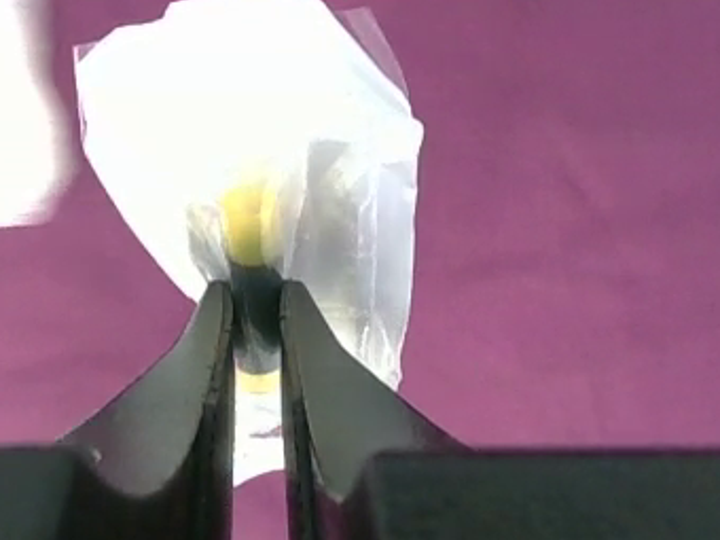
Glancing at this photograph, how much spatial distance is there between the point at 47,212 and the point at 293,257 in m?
0.14

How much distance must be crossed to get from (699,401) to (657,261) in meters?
0.06

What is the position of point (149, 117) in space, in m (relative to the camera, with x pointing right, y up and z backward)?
(-0.031, 0.023, -0.118)

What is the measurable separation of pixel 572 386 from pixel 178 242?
206 millimetres

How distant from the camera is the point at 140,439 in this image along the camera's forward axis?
7.8 cm

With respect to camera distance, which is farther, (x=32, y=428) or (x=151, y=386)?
(x=32, y=428)

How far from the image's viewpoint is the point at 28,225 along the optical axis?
251 millimetres

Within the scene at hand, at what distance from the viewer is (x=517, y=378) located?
0.30m

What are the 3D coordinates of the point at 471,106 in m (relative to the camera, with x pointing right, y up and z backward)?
(0.034, 0.051, -0.257)

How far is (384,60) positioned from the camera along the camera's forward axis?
247mm

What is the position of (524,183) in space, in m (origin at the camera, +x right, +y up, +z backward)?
(0.052, 0.028, -0.271)

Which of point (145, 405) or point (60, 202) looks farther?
point (60, 202)

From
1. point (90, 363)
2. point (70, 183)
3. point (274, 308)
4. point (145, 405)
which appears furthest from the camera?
point (90, 363)

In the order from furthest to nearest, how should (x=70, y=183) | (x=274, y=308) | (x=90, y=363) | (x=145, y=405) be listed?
(x=90, y=363), (x=70, y=183), (x=274, y=308), (x=145, y=405)

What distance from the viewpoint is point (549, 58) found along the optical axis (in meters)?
0.26

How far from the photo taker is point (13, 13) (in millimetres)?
221

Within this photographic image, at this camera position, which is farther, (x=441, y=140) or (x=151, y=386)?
(x=441, y=140)

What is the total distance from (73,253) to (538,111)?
0.15 meters

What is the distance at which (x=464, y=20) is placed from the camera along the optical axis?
246 millimetres

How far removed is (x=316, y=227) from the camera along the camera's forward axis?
13.5cm

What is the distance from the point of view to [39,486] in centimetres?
3.3

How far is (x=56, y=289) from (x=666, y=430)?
22.3 cm

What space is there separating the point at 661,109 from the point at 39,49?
0.19 m
